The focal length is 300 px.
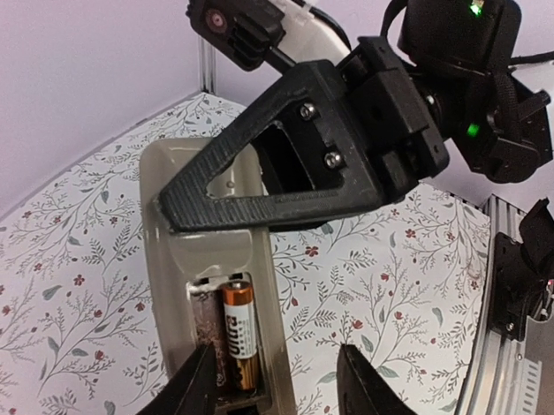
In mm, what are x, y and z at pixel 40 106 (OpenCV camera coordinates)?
(-412, -175, 392)

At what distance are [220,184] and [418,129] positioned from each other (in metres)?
0.076

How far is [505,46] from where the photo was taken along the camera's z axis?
0.126 m

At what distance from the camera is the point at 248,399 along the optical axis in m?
0.098

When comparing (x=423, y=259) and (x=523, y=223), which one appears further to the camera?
(x=423, y=259)

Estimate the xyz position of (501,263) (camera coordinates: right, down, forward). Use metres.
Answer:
(0.356, 0.090, 0.382)

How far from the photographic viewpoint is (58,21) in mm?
346

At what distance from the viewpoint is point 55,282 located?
0.320m

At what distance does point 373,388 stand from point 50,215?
1.683 ft

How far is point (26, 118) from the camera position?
14.88 inches

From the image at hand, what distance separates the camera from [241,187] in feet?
0.370

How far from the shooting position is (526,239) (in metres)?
0.307

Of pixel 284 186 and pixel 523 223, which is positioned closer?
pixel 284 186

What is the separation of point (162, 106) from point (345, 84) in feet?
2.125

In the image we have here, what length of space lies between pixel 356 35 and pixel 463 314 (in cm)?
50.6

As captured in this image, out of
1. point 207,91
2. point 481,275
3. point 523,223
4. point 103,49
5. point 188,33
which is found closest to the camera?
point 523,223

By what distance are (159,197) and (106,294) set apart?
0.307m

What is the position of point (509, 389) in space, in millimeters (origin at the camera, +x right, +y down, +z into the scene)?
(295, 233, 255)

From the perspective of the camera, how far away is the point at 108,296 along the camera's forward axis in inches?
12.64

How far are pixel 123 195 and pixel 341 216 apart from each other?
0.424 metres

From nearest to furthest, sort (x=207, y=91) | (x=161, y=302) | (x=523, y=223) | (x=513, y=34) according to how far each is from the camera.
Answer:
1. (x=161, y=302)
2. (x=513, y=34)
3. (x=523, y=223)
4. (x=207, y=91)

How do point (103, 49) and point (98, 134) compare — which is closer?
point (103, 49)

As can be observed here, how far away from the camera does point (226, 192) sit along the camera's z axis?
109mm
